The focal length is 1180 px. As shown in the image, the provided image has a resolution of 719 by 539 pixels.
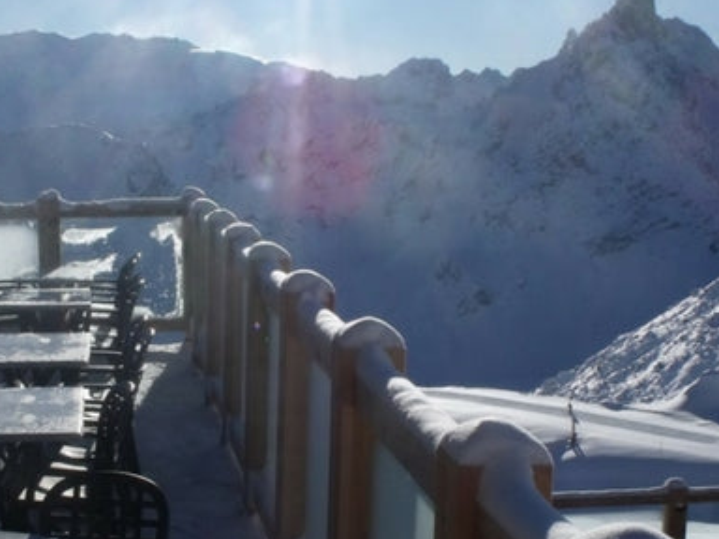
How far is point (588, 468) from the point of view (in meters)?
25.5

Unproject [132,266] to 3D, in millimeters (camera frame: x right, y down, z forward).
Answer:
(-1888, -25, 9664)

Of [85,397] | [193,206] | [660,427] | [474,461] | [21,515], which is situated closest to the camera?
[474,461]

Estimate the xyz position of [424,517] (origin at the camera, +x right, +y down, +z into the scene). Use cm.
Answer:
(16, 61, 289)

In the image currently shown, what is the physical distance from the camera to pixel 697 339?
76.7 metres

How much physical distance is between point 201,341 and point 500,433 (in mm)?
7468

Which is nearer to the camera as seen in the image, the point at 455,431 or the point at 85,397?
the point at 455,431

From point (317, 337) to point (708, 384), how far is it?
43.8m

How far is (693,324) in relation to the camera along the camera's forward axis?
8074cm

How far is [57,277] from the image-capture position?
9975 mm

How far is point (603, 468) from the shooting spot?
25.4 m

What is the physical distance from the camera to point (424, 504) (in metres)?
2.89

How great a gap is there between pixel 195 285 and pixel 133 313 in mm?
876

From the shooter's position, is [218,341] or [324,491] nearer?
[324,491]

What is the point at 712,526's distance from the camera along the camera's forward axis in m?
21.2

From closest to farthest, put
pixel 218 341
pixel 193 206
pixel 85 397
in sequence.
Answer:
1. pixel 85 397
2. pixel 218 341
3. pixel 193 206

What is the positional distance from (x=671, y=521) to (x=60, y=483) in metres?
9.06

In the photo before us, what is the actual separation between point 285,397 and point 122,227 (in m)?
6.80

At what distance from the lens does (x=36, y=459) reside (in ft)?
17.1

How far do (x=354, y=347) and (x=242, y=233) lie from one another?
3.82 m

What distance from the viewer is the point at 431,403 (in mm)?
2993

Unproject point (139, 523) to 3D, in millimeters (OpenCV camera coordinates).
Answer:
(-766, 885, 4034)

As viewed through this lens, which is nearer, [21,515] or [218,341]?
[21,515]
